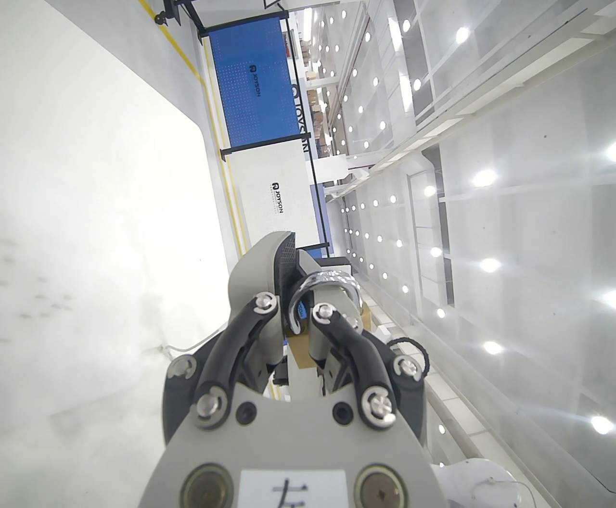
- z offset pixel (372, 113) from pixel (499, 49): 3.23 m.
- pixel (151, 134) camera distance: 0.35 m.
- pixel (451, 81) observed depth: 6.26 m.
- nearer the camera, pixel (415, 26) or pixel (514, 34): Pixel (514, 34).
